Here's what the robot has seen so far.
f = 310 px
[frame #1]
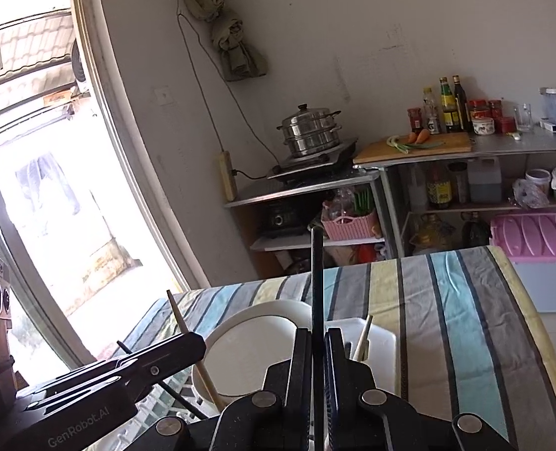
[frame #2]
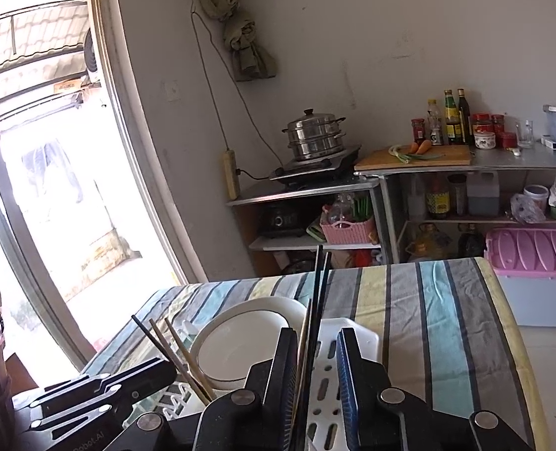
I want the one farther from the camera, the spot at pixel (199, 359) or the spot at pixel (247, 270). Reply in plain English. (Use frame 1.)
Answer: The spot at pixel (247, 270), I'd say.
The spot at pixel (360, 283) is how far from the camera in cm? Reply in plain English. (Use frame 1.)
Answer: Its depth is about 46 centimeters.
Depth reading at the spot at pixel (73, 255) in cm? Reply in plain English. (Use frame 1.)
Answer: It's 262 centimeters away.
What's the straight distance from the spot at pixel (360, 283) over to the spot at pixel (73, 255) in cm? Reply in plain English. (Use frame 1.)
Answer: Roughly 311 centimeters.
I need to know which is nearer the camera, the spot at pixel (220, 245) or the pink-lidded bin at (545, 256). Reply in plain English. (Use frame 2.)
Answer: The nearer one is the pink-lidded bin at (545, 256).
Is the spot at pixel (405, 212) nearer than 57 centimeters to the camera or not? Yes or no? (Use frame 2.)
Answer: no
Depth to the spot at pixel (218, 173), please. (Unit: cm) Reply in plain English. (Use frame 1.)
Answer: 142 centimeters or so.
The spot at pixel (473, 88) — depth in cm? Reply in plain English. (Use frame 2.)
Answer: Close to 109 centimeters.
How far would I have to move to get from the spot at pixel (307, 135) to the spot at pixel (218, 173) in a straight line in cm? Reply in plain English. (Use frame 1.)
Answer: That's roughly 45 centimeters.
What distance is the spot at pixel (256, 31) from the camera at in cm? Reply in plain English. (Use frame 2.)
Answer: Somewhere near 150 centimeters.
